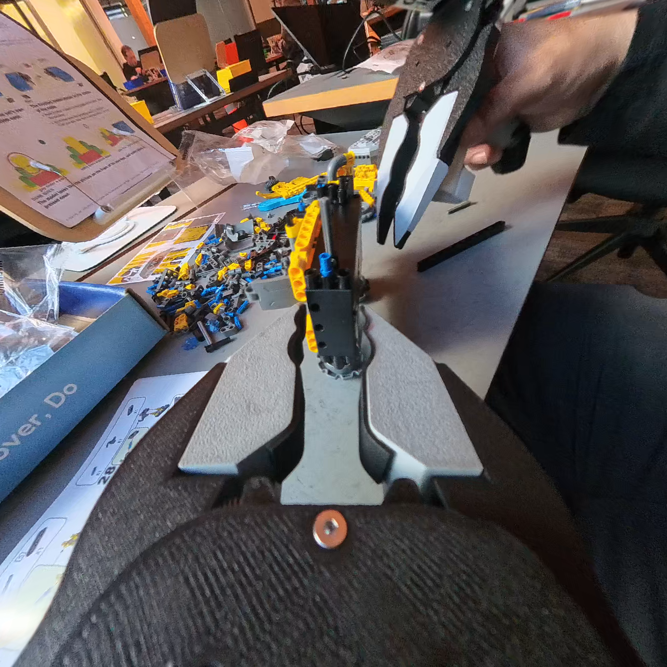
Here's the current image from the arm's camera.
The picture puts the instruction booklet located at (108, 462) at a depth of 207 millimetres.
From the viewpoint of this photo, the grey table located at (451, 317) is 228 millimetres away.
The picture puts pixel (405, 452) at a depth of 66 millimetres.
Judging by eye, the blue box located at (90, 361) is 232 millimetres from the camera.
Along the camera's viewing axis, the long black beam located at (461, 245) is 275 millimetres out.
Of pixel (414, 411) and pixel (199, 118), the lower depth value goes to pixel (414, 411).
In this image, the depth of pixel (54, 386) is roughly 213 millimetres.
